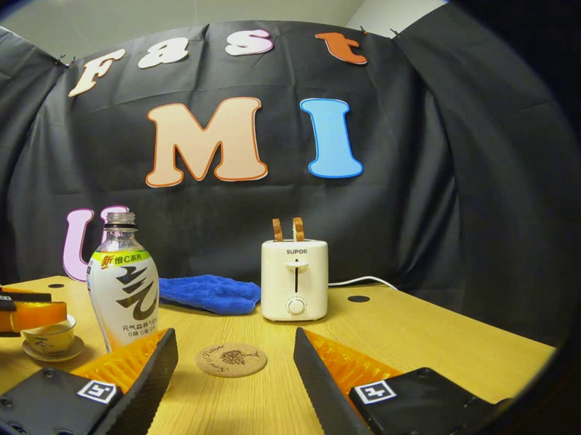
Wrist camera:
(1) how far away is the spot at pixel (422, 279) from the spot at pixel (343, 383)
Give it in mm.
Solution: 720 mm
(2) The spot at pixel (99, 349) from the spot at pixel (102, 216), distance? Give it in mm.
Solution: 624 mm
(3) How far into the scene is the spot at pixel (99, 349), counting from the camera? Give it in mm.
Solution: 206 mm
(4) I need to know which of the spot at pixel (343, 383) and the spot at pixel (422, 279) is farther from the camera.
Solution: the spot at pixel (422, 279)
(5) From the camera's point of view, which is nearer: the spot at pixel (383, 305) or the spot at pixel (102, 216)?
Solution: the spot at pixel (383, 305)
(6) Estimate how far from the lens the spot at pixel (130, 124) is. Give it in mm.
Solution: 658 mm
